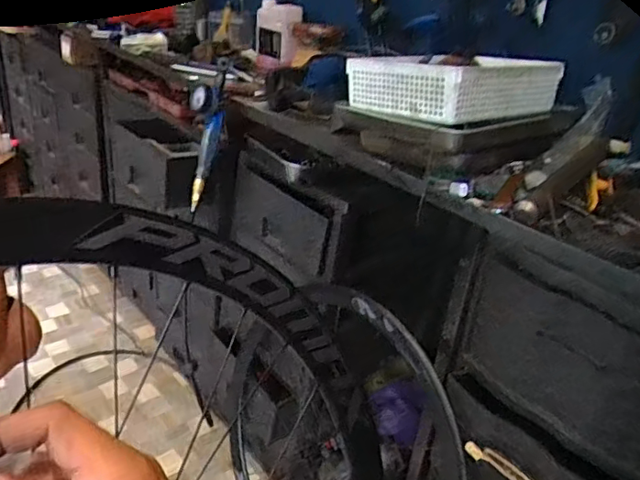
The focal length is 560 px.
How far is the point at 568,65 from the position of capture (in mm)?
1032

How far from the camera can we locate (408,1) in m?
1.242

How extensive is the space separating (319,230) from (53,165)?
5.620 ft

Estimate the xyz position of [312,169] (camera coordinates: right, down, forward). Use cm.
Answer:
(-1.7, -15.1, 120.3)

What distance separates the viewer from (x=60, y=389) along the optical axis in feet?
5.413

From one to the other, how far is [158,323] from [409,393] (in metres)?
1.050

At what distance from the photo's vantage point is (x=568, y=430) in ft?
2.563

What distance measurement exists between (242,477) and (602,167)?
983 millimetres

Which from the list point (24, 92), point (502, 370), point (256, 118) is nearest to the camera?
point (502, 370)

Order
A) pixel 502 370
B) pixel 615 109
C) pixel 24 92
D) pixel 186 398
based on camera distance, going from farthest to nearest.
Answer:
1. pixel 24 92
2. pixel 186 398
3. pixel 615 109
4. pixel 502 370

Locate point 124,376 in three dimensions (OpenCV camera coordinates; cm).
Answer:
(-57.7, 40.4, 166.3)

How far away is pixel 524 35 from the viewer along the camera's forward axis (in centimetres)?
109.1

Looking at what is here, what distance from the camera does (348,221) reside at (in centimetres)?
114.6

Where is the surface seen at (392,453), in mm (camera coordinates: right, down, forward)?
(152, 447, 1178)

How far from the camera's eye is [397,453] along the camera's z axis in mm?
1176

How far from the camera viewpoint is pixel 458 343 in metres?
0.908

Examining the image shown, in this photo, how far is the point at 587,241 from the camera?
0.728 meters

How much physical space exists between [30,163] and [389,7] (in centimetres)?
196.2

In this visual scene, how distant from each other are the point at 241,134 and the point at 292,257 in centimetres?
29.8

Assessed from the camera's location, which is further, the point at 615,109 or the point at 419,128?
the point at 615,109

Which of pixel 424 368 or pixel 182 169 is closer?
pixel 424 368

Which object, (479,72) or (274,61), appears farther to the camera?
(274,61)

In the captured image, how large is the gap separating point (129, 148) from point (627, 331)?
118.1cm
